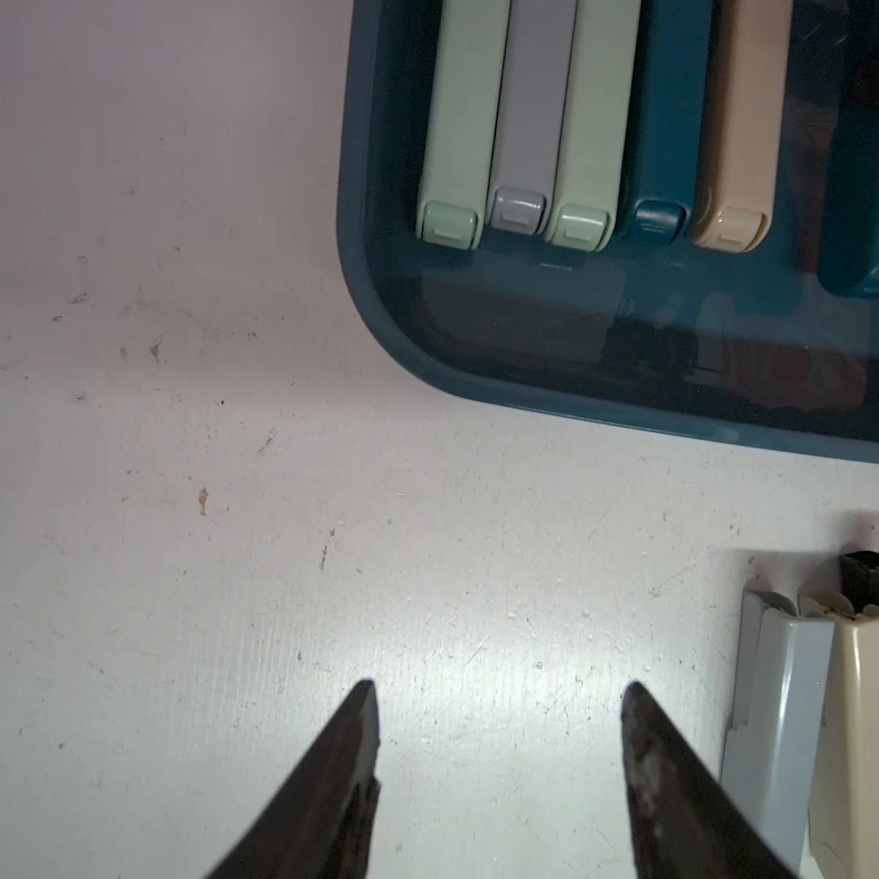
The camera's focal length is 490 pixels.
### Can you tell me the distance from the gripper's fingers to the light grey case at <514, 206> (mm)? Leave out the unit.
180

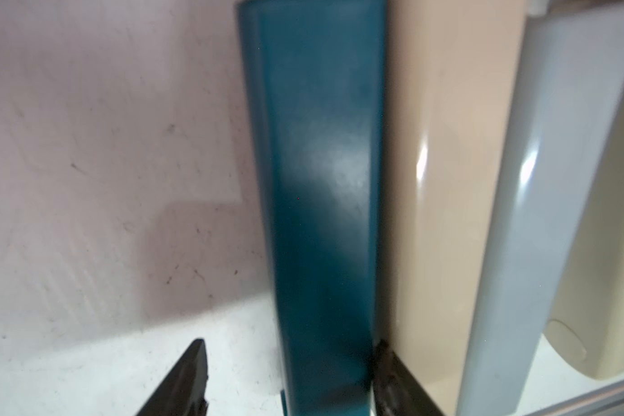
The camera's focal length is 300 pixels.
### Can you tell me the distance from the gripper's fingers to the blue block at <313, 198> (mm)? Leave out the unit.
58

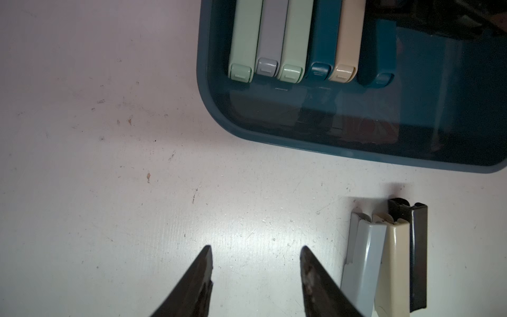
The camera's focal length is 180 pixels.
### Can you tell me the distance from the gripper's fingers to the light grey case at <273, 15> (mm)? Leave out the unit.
216

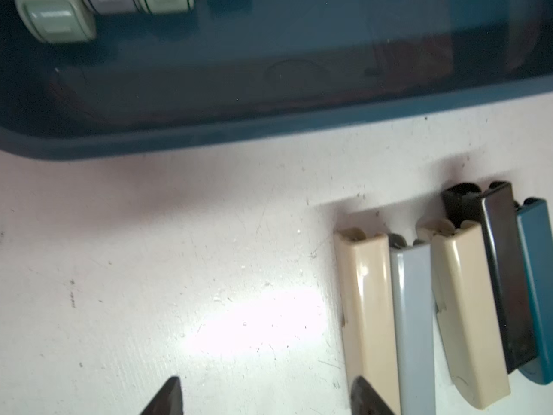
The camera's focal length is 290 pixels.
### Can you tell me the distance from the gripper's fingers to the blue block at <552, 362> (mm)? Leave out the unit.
252

